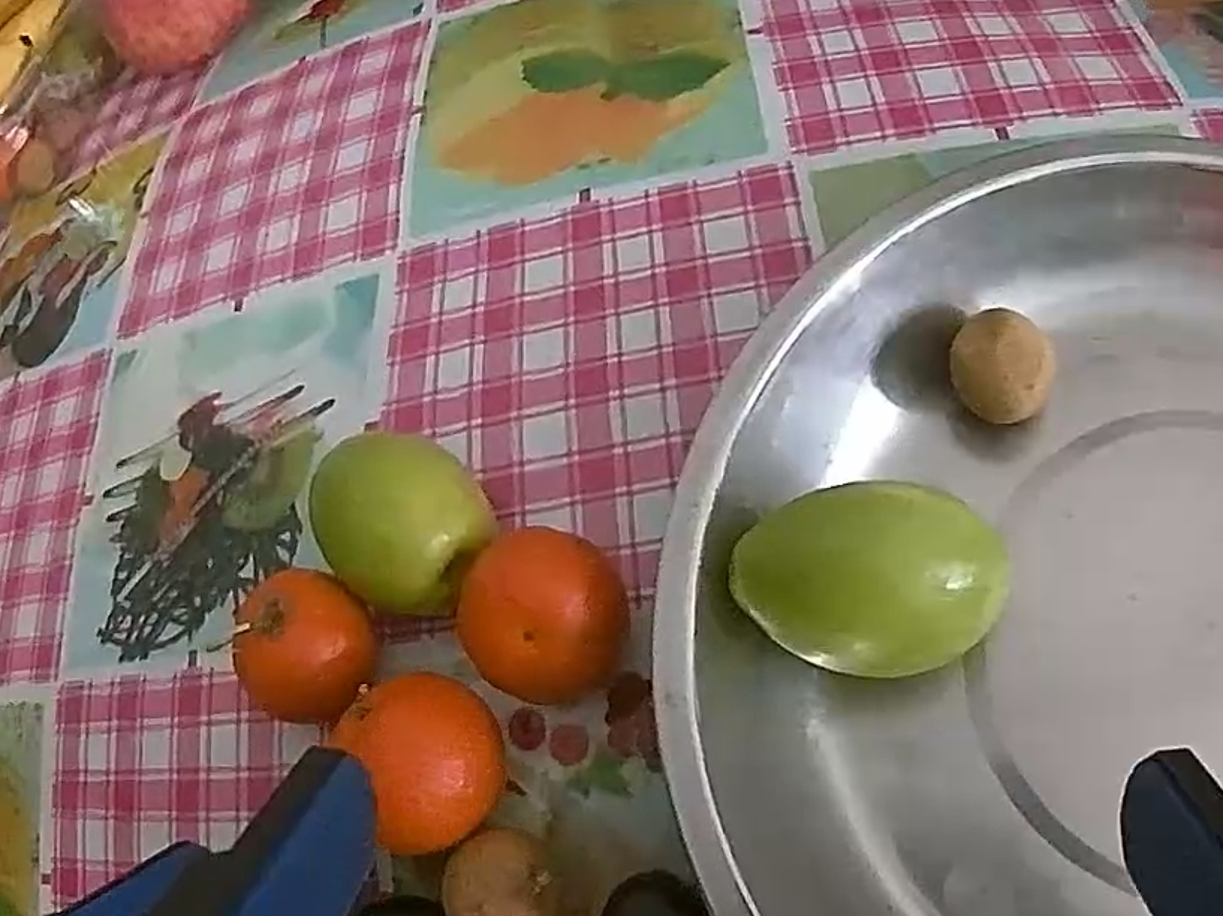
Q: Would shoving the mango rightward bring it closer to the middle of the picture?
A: No.
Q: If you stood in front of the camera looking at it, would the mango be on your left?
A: Yes.
